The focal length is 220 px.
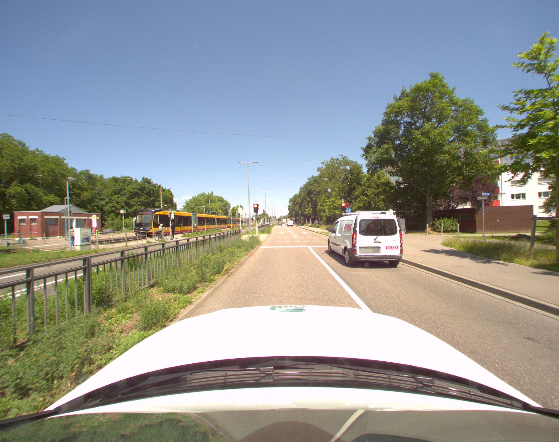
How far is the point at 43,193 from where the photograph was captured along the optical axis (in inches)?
2134

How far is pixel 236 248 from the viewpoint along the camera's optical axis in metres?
10.8

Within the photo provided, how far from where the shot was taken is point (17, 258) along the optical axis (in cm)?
1034

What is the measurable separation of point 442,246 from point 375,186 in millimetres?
29785

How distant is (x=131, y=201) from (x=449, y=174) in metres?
75.8

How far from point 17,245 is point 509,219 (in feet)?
138

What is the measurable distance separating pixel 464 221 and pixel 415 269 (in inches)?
703

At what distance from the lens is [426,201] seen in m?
21.0

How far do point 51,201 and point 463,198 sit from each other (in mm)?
81841

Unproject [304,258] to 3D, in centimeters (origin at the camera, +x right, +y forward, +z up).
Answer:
(103, 910, -153)

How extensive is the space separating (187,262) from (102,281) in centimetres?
329

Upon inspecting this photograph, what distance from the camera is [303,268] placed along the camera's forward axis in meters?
7.07

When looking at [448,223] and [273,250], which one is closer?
[273,250]

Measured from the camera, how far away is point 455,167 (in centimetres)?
1798

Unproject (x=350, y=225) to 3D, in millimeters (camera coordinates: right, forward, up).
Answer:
(2424, 7438, -141)

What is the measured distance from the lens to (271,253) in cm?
1073

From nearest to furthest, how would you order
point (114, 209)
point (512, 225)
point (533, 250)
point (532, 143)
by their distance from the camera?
point (532, 143)
point (533, 250)
point (512, 225)
point (114, 209)

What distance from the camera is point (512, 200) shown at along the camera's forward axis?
43.3 m

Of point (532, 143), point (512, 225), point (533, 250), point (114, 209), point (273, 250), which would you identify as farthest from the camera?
point (114, 209)

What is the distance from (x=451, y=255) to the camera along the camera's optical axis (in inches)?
320

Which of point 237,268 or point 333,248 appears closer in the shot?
point 237,268

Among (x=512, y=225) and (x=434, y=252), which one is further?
(x=512, y=225)

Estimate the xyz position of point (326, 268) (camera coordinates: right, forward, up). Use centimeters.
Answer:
(152, 711, -151)
